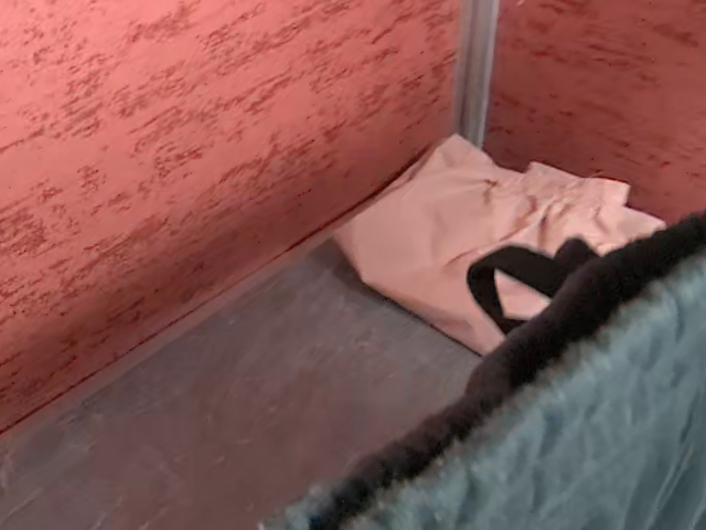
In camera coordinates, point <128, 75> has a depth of 0.656 meters.
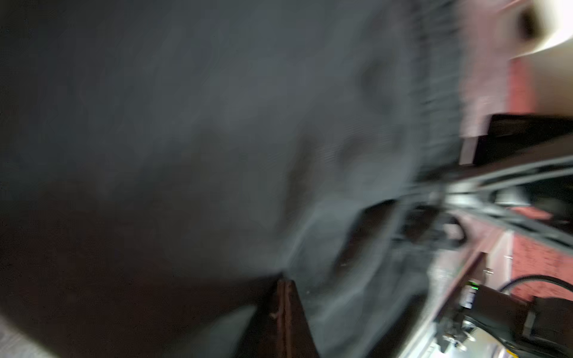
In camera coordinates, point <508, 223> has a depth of 0.108 meters.
